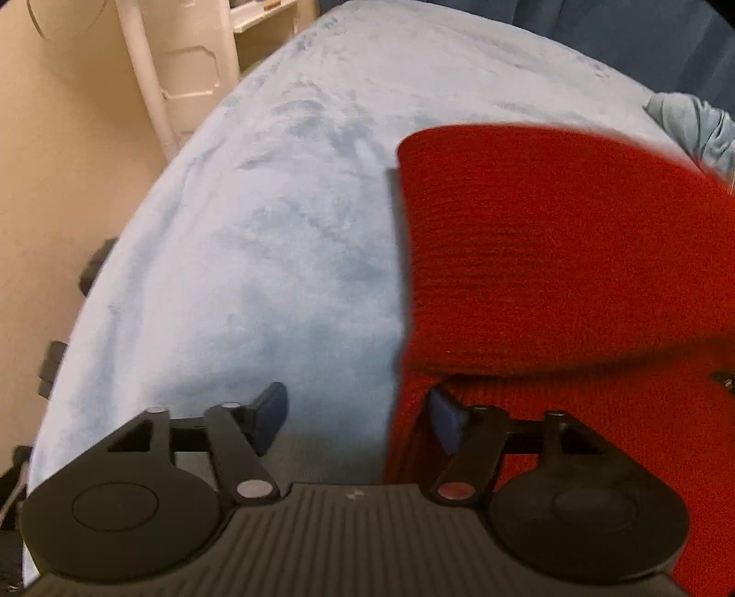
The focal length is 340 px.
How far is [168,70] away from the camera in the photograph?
0.54m

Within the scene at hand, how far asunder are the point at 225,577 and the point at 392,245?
0.19 m

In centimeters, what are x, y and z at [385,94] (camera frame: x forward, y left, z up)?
(31.9, -2.9, 22.8)

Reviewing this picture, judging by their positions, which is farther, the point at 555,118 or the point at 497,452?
the point at 555,118

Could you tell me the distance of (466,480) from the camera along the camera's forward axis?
0.06m

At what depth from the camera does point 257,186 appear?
0.738ft

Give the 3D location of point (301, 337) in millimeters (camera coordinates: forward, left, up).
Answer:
(172, 29, -16)

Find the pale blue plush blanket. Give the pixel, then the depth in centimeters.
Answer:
(276, 230), 20.5 centimeters

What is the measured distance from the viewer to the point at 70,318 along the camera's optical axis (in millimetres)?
523

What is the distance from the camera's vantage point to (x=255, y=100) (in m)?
0.30

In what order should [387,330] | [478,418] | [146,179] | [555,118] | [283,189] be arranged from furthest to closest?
[146,179] > [555,118] > [283,189] > [387,330] > [478,418]

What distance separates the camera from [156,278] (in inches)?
7.37

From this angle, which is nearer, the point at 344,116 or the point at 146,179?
the point at 344,116

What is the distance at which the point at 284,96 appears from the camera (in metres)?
0.30

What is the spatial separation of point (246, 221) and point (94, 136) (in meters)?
0.63

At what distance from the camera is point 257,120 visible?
0.27 meters

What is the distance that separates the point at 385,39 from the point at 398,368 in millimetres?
559

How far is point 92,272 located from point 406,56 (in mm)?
656
